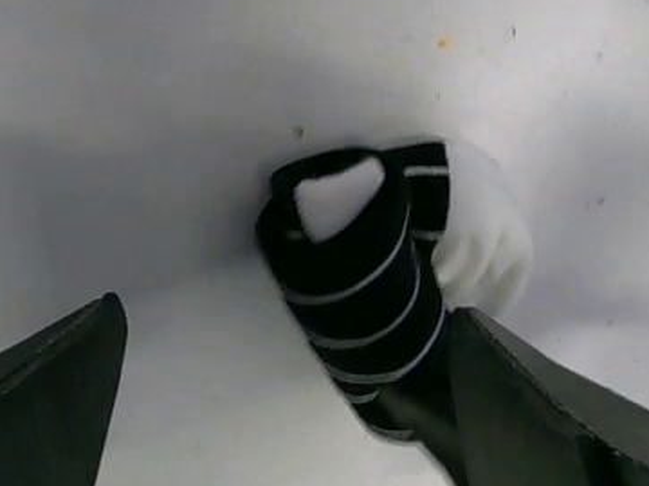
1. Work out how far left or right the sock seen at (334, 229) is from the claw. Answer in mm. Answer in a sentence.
Seen from the wrist camera, the sock seen at (334, 229) is offset from the fingertips by 10 millimeters to the right.
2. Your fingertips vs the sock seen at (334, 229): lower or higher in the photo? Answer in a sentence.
The fingertips are lower in the photo.
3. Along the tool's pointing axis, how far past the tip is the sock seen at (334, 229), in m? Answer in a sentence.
In the pointing direction, the distance still to close between the jaws and the sock seen at (334, 229) is 0.018 meters.
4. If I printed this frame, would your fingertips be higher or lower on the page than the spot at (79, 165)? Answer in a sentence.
The fingertips are lower in the frame.
